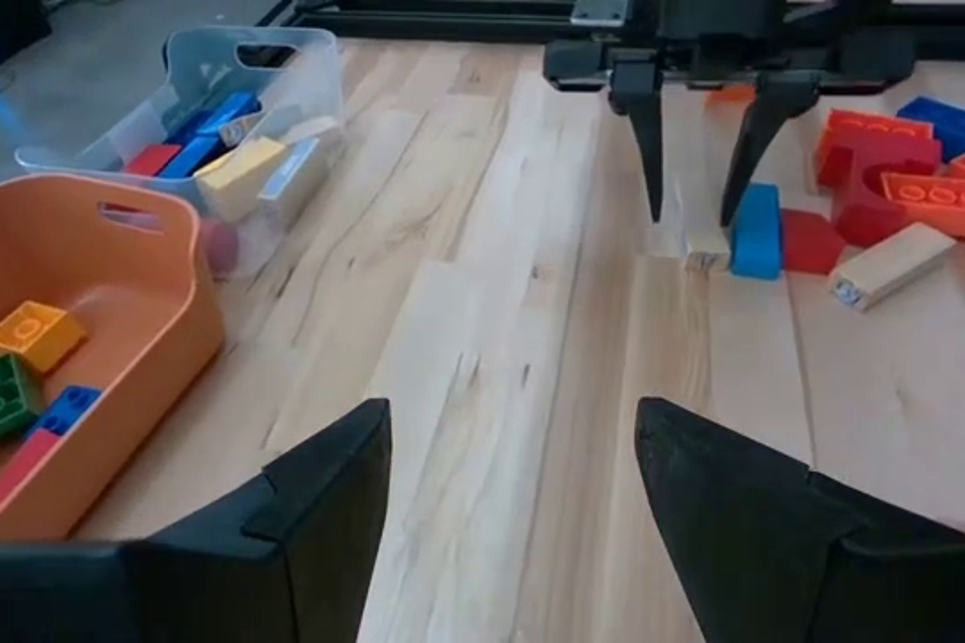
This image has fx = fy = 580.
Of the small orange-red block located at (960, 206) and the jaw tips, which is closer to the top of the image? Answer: The small orange-red block located at (960, 206) is nearer the top of the image than the jaw tips.
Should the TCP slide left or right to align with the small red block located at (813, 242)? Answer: Right, I think.
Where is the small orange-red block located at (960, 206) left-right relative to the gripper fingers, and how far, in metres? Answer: Probably 0.288 m right.
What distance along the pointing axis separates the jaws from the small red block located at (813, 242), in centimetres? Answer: 23.9 cm ahead.
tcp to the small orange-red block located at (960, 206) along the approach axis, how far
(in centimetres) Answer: Close to 25.0 cm.
